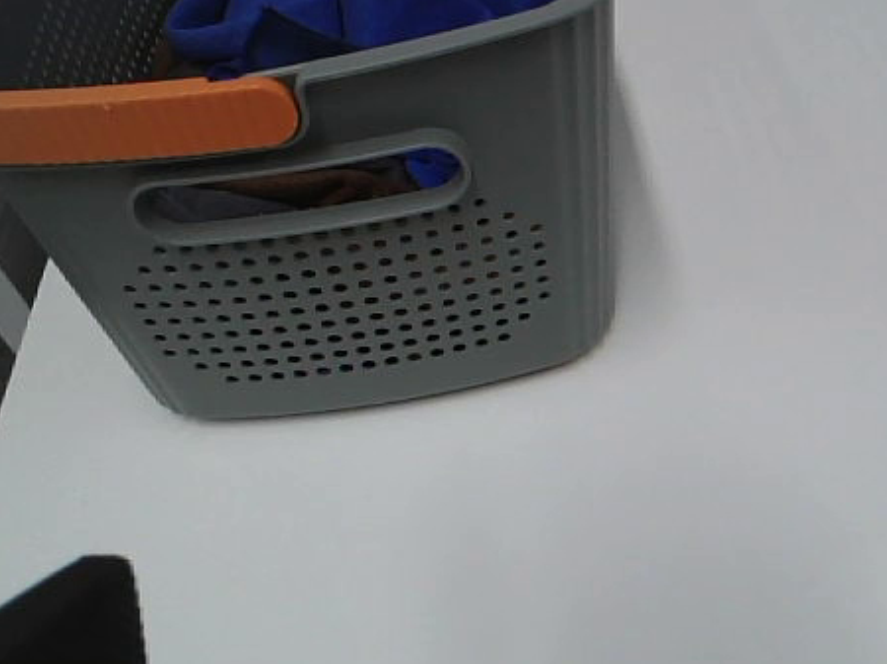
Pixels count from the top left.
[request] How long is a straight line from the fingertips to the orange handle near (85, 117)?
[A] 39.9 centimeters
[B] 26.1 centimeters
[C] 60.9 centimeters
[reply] B
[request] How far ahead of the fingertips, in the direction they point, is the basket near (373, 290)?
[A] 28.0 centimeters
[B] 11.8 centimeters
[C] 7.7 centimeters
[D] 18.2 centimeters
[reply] A
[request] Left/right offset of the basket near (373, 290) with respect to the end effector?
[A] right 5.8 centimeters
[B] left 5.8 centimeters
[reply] B
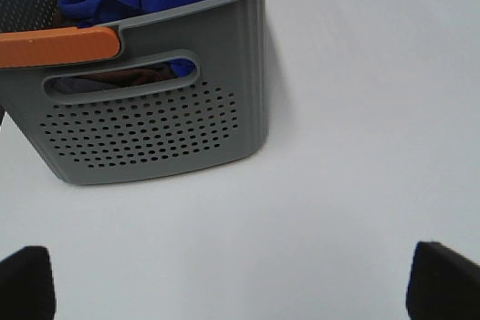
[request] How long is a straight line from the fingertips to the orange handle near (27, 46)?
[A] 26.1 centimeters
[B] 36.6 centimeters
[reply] A
